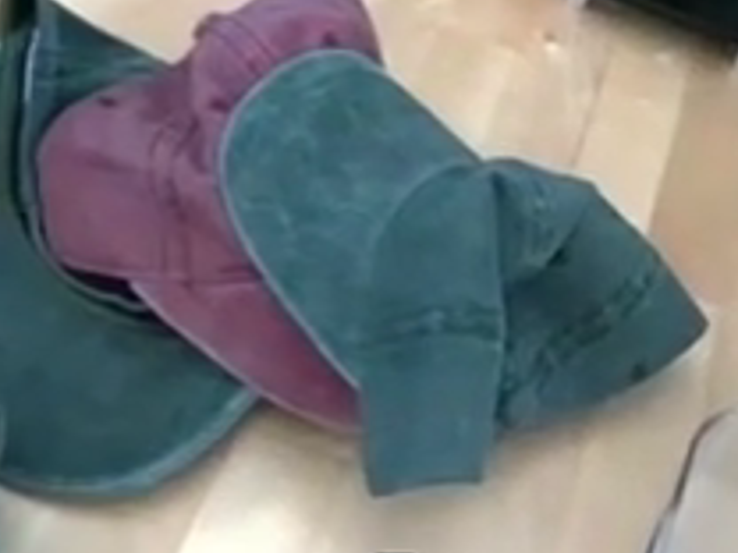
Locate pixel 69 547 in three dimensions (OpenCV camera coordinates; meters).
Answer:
(-0.111, 0.102, 0.427)

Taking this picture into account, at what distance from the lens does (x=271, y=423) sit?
0.475 meters

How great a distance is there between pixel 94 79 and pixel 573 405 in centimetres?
25.3

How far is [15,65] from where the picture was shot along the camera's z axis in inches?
18.64

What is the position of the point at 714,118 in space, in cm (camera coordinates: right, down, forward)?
(19.5, -8.8, 64.9)

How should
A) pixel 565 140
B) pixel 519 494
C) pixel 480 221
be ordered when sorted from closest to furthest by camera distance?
pixel 480 221 < pixel 519 494 < pixel 565 140

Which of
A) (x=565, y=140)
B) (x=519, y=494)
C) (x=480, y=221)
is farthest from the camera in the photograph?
(x=565, y=140)

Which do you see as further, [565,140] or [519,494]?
[565,140]

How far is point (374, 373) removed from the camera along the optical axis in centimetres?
41.9

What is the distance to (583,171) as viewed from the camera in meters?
0.603

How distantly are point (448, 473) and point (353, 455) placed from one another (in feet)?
0.287

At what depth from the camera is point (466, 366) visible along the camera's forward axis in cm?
40.3

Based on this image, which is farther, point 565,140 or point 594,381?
point 565,140

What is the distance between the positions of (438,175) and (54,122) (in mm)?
158

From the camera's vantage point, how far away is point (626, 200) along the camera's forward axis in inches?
23.45

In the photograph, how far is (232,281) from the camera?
46.0 cm

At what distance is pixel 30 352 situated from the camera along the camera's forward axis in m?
0.467

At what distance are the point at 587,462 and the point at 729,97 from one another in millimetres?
274

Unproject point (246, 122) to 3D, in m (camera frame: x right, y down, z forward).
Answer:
(-0.047, -0.060, 0.469)

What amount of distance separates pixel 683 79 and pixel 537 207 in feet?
0.858

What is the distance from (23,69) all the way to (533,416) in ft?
0.813

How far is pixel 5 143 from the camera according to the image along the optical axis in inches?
18.66
